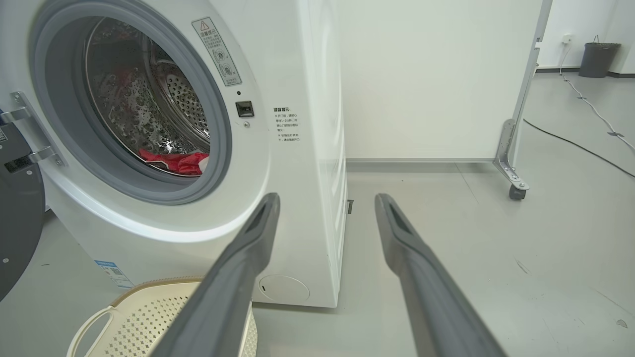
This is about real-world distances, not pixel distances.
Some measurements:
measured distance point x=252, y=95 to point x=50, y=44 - 11.6 in
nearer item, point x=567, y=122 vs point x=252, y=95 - point x=252, y=95
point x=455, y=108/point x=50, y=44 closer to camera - point x=50, y=44
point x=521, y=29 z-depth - 26.0 in
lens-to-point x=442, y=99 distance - 31.7 in
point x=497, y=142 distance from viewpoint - 33.8 in
